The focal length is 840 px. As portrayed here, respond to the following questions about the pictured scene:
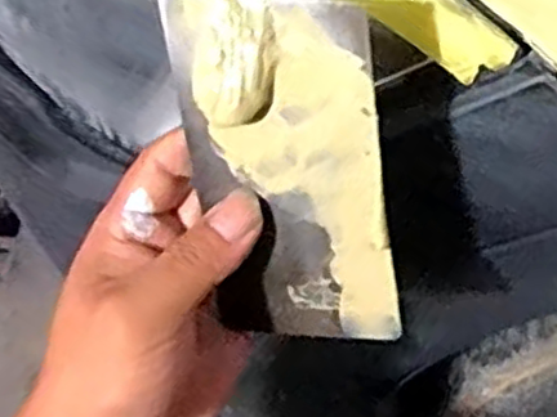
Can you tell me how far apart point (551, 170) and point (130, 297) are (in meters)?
0.164

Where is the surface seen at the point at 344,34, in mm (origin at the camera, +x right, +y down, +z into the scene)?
(22, -58, 277)

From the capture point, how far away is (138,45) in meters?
0.377

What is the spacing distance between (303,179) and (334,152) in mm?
17

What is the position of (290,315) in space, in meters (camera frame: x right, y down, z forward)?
(0.005, 0.042, 0.335)

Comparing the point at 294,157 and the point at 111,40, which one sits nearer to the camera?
the point at 294,157

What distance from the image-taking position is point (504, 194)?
13.08 inches

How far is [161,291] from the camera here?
1.007ft

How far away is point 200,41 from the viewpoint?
297mm

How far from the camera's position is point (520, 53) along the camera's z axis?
300mm

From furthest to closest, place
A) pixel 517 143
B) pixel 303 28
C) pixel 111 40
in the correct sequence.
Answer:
pixel 111 40
pixel 517 143
pixel 303 28

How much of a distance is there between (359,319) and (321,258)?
0.093ft

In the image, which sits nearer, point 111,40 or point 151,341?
point 151,341

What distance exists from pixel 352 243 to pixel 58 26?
0.619 feet

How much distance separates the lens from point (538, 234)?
1.104ft

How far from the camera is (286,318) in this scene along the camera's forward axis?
1.101 ft

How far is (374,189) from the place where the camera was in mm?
298

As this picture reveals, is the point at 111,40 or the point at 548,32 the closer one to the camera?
the point at 548,32

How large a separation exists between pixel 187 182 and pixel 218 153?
22mm

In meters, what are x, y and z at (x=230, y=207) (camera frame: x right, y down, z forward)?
(-0.018, 0.000, 0.316)

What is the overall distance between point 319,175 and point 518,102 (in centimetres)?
7.9

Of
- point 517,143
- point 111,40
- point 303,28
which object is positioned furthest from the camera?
point 111,40

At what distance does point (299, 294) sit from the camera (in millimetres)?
329
